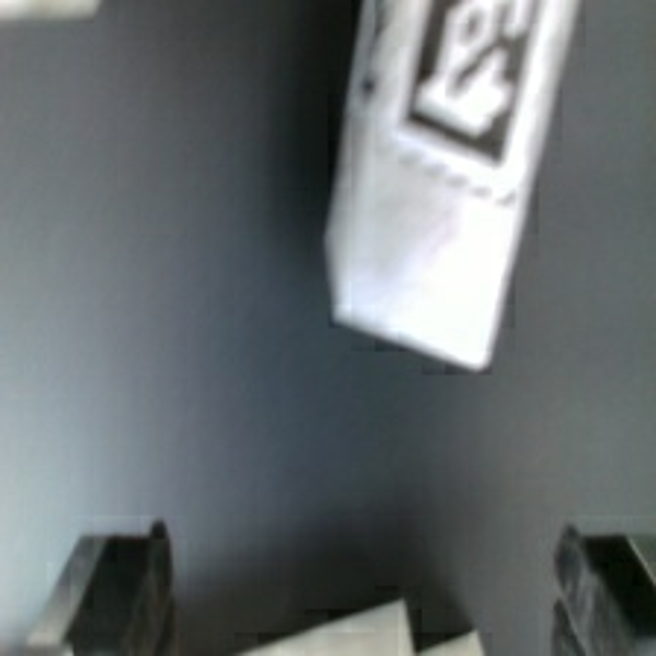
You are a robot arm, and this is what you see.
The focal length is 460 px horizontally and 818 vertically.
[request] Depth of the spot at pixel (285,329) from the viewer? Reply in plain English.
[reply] Close to 11.7 cm.
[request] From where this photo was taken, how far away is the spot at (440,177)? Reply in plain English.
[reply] Its depth is about 8.2 cm.
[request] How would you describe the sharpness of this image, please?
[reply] Blurry and low resolution.
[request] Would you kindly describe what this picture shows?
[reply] A pale, block-shaped object with a black-and-white pattern lies on a dark grey surface, with other pale pieces partly in view and dark gripper fingers at the lower corners.
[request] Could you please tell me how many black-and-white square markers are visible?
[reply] There is one black-and-white square marker visible.
